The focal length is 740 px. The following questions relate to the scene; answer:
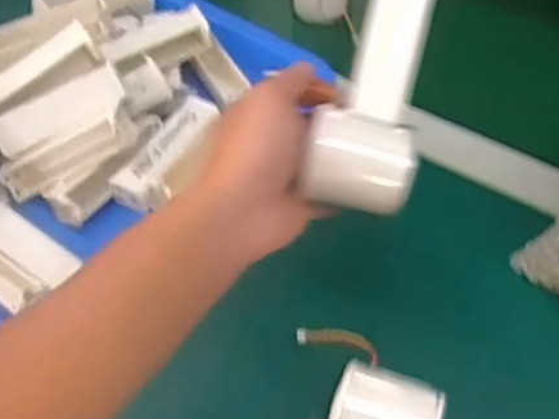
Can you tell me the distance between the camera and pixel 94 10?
633mm

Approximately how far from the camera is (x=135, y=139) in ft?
1.837

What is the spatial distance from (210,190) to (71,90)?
23.6 cm

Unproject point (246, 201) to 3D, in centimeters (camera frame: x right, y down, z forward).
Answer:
(-1.7, -0.4, 37.9)

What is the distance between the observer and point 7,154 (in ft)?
1.859

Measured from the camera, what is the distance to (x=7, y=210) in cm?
55.4

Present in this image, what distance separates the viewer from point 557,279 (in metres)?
0.490

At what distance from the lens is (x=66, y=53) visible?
577mm

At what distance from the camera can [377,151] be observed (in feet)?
1.355

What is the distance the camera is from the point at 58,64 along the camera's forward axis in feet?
1.898

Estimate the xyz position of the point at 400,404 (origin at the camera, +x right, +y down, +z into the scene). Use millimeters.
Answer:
(67, 107, 402)

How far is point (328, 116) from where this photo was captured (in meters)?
0.413

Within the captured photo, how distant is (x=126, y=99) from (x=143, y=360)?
0.272 m

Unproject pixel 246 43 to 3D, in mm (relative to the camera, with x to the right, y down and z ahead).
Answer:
(-30, -151, 678)

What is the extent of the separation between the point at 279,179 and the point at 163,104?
0.234 m
